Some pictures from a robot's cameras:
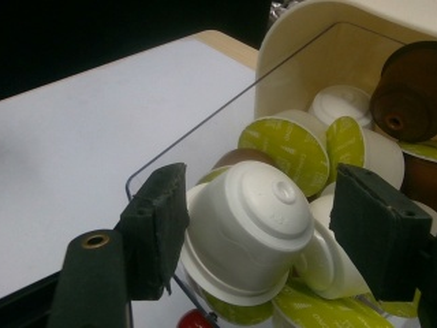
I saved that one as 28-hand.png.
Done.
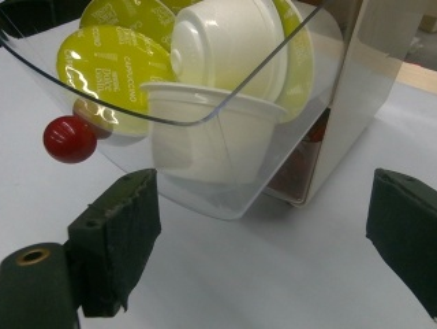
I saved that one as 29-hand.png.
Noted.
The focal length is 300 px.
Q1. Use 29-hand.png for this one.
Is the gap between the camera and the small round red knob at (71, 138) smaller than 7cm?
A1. No

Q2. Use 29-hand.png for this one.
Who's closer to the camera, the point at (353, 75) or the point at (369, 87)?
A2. The point at (353, 75)

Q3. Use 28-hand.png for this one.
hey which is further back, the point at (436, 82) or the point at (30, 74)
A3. The point at (30, 74)

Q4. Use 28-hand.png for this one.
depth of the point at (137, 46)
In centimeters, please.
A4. About 60.2cm

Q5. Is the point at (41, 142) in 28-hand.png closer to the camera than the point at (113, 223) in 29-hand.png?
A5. No

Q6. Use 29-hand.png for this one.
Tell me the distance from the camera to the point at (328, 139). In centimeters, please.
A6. About 15.9cm

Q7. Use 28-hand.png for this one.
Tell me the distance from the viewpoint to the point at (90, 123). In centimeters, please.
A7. About 37.6cm

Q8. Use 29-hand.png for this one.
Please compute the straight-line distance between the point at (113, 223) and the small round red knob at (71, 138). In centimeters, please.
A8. About 5.2cm

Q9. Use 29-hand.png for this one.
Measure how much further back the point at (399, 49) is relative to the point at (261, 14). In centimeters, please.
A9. About 8.0cm

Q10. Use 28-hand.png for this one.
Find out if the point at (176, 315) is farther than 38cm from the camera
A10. No

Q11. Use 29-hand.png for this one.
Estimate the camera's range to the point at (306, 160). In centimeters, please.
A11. About 17.0cm

